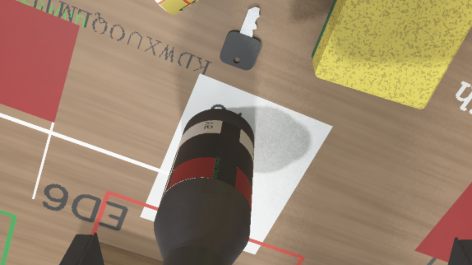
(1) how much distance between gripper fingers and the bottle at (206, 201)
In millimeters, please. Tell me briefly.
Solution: The Euclidean distance from the gripper fingertips to the bottle at (206, 201) is 98 millimeters.
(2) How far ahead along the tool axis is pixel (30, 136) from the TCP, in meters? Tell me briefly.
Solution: Along where the gripper points, the separation between its tips and pixel (30, 136) is 0.162 meters.
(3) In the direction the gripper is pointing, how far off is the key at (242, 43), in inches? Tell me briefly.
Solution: The axial distance from the jaws to the key at (242, 43) is 6.3 inches.
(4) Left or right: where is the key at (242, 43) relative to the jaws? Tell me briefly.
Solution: Horizontally, the key at (242, 43) is offset from the gripper to the left.
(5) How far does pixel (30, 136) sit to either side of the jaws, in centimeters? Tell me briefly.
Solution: The arm's lateral step to align the jaws with pixel (30, 136) is 16.5 centimeters left.
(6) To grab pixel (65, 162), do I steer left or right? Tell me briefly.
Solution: For alignment with pixel (65, 162), the direction of travel is left.
